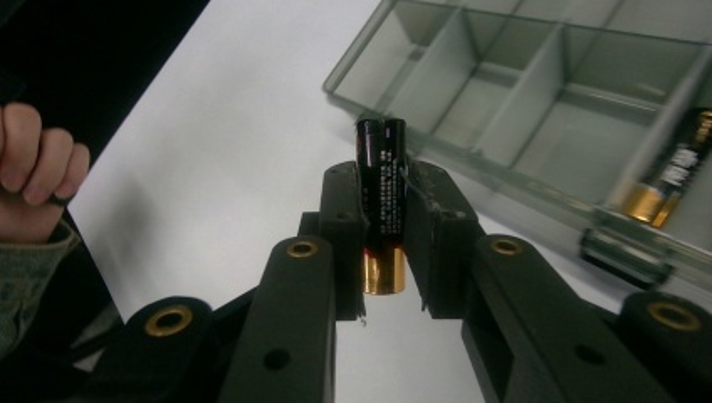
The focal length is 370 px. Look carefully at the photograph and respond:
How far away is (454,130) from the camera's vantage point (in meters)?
0.198

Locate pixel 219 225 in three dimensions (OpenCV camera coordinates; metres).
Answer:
(-0.100, 0.018, 0.269)

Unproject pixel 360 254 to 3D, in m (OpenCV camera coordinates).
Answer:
(0.001, 0.011, 0.078)

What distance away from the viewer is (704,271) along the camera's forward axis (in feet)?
0.335

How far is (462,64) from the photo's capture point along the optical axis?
193 mm

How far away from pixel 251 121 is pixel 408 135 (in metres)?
0.171

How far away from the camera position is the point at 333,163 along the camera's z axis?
23.4cm

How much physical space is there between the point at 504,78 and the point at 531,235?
0.088 m

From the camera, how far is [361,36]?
20.0 cm

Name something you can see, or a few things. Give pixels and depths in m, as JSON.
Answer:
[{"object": "batteries", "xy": [382, 178], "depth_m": 0.097}]

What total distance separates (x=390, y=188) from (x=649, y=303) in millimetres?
58

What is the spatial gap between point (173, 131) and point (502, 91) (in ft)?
0.982

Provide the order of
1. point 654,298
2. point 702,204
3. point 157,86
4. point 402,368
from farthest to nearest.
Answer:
point 157,86
point 402,368
point 702,204
point 654,298

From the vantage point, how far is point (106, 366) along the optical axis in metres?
0.049

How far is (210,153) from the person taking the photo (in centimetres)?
30.7

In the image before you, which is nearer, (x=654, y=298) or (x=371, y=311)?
(x=654, y=298)

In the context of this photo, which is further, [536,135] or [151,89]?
[151,89]

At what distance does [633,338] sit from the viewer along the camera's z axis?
0.058 m
